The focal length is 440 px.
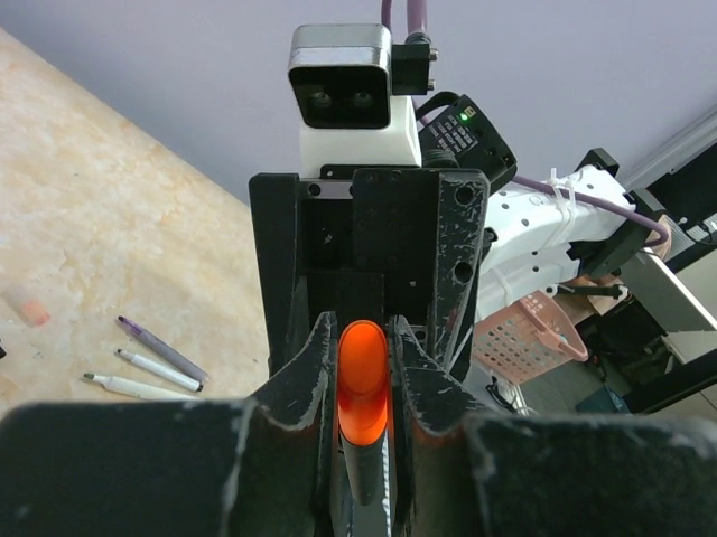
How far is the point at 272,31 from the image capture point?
2.016 feet

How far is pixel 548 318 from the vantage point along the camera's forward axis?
1.055 meters

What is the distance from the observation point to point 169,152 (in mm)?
652

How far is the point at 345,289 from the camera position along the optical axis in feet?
0.712

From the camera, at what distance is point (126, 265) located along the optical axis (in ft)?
1.526

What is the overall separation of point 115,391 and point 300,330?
272 mm

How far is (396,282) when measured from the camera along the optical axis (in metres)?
0.215

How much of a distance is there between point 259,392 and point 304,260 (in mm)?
120

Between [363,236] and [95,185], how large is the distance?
43.8cm

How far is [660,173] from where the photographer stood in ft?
2.392

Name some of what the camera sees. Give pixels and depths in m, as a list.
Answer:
- pink basket (527,336): 0.914 m

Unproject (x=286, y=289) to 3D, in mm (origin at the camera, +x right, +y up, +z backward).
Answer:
(-34, -9, -190)

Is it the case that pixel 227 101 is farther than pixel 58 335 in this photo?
Yes

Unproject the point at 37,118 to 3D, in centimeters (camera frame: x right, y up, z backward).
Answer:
(-38.2, 17.7, -50.6)

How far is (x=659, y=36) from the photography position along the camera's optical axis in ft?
2.079

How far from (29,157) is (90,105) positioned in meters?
0.161

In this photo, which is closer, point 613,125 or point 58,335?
point 58,335

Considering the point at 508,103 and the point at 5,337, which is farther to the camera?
the point at 508,103
